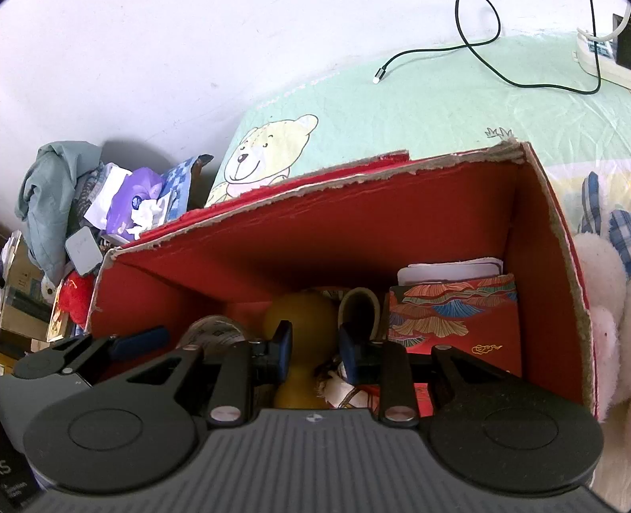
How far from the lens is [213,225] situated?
15.0 cm

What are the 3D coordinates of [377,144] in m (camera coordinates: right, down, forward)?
(0.067, -0.120, 0.296)

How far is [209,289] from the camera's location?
242 millimetres

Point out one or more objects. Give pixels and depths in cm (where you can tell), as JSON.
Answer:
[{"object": "cup", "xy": [361, 304], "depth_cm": 17.8}, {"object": "patterned packet", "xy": [452, 312], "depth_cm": 14.8}, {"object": "tape roll", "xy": [215, 330]}]

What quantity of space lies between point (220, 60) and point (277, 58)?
3.71 inches

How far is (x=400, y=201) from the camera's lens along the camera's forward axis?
0.122 m

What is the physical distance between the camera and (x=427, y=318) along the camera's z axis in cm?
15.2

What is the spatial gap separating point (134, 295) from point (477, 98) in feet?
1.293

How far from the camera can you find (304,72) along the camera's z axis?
41.3 cm

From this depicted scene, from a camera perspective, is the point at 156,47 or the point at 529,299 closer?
the point at 529,299

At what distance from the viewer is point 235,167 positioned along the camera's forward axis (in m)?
0.402

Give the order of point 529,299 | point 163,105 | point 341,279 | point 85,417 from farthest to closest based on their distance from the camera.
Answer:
point 163,105 → point 341,279 → point 529,299 → point 85,417

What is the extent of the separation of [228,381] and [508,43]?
50.2cm

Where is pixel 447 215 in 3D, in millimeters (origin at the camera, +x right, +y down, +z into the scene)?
(61, -19, 126)

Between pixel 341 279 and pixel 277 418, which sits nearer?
pixel 277 418

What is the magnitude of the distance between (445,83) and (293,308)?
319 millimetres

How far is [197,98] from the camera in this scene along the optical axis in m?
0.448

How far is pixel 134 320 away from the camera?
8.15 inches
